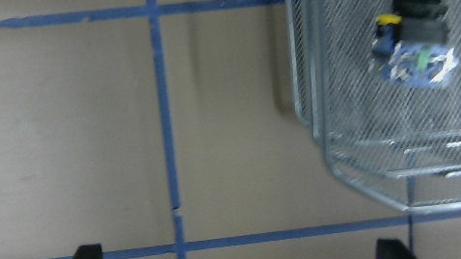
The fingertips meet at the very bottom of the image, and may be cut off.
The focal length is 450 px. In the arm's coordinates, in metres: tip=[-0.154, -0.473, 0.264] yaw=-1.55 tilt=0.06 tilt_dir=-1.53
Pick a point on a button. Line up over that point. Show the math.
Button: at (421, 4)
Spot straight below the gripper: (198, 119)
Offset right in the image ~ 0.179 m
Offset up in the image ~ 0.101 m
Image right, in the arm's axes = (cos(yaw), sin(yaw)) = (cos(-1.55), sin(-1.55)) = (0.021, -1.000)
Image up, in the arm's axes = (-sin(yaw), cos(yaw)) = (1.000, 0.021)
Move = offset right * image right + offset up * image up = 0.179 * (0.021, -1.000) + 0.101 * (1.000, 0.021) = (0.105, -0.177) m
Target = tip + move = (-0.154, -0.473) + (0.105, -0.177) = (-0.049, -0.650) m
Distance to move = sqrt(0.105**2 + (-0.177)**2) = 0.206 m
Lined up before moving (within 0.02 m)? 0.206 >= 0.02, so no
